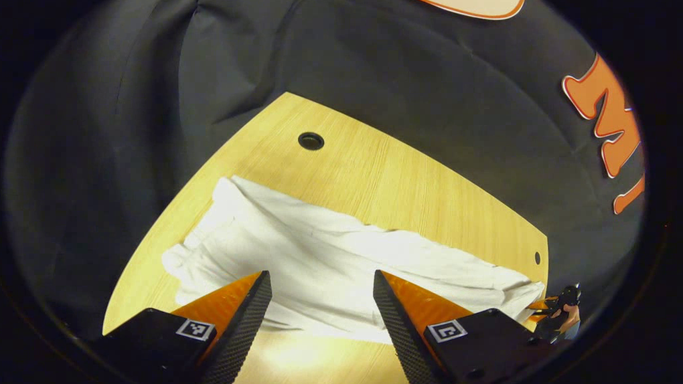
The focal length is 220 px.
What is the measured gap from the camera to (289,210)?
0.33 metres

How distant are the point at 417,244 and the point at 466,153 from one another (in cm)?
29.6

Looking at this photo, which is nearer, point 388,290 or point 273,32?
point 388,290

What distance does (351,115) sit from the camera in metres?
0.51

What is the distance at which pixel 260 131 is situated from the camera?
40.7 centimetres

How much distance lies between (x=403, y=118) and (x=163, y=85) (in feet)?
1.79

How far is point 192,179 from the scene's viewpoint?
0.30 m

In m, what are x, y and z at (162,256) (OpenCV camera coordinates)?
(-0.256, 0.111, 0.212)

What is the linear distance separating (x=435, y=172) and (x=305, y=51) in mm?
450

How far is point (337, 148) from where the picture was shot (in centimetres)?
44.5

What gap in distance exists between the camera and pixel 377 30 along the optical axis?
0.27 metres

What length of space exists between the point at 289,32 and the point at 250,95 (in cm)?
19.1

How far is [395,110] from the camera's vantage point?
0.44 meters

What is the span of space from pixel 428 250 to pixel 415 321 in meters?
0.33

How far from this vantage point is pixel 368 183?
42.0 centimetres

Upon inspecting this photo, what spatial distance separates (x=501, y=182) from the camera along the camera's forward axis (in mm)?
483

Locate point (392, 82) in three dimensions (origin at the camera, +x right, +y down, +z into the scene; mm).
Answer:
(110, -256, 378)

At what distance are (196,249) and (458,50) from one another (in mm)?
553

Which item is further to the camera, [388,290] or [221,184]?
[221,184]

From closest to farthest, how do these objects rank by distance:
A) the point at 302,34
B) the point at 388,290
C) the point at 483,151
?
the point at 388,290, the point at 302,34, the point at 483,151

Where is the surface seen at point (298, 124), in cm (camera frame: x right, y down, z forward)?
(-9.5, -17.6, 45.2)

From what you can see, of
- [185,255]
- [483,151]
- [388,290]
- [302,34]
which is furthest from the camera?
[483,151]

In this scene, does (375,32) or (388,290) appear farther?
(375,32)
